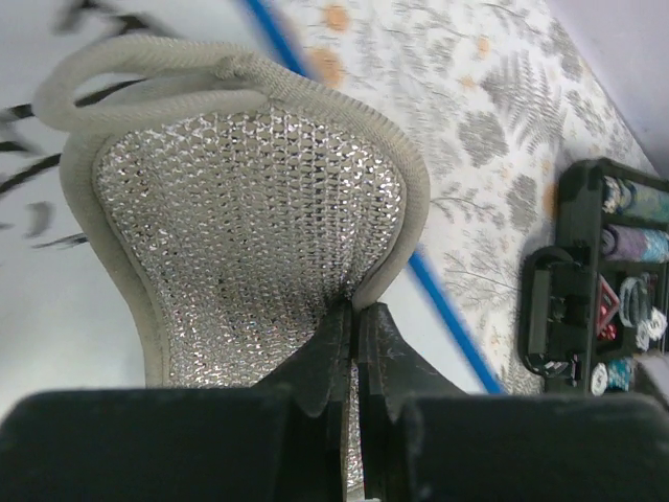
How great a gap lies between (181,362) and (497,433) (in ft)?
0.477

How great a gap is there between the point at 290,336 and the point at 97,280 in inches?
5.67

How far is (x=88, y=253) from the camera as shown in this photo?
0.794ft

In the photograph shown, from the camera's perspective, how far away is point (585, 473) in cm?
2.9

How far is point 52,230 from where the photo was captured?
233 mm

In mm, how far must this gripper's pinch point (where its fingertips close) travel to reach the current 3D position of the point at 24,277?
177

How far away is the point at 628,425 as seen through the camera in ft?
0.099

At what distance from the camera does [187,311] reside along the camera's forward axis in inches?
5.90

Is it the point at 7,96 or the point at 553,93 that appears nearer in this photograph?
the point at 7,96

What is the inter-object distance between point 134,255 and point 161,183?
2.7 cm

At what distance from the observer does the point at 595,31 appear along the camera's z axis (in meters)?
0.501

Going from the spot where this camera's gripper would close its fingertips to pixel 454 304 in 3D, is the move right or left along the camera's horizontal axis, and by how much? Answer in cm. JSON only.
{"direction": "right", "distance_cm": 10.1}

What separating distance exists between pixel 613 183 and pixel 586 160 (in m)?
0.037

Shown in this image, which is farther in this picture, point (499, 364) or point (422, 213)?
point (499, 364)

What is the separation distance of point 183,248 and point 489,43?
0.391m

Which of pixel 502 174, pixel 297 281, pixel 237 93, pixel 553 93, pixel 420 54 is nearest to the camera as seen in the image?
pixel 237 93

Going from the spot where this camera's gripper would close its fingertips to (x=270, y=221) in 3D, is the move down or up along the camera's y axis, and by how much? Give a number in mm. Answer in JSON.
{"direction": "up", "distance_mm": 29}

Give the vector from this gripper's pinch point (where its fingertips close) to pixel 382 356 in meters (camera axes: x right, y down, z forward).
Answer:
(0.001, 0.002, -0.056)

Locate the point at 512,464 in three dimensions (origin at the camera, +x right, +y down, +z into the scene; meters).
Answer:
(0.012, 0.014, 0.029)

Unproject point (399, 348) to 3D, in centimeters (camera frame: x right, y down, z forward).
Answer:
(1.4, 2.1, 9.8)

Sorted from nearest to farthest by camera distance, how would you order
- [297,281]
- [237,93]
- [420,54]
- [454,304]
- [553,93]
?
[237,93] < [297,281] < [420,54] < [454,304] < [553,93]

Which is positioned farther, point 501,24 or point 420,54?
point 501,24

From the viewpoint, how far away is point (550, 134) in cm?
48.4

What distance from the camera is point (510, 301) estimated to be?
0.456m

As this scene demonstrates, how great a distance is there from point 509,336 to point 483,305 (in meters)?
0.060

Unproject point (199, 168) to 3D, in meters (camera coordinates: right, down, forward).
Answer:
(-0.036, -0.022, 0.124)

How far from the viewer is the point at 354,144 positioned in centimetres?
11.8
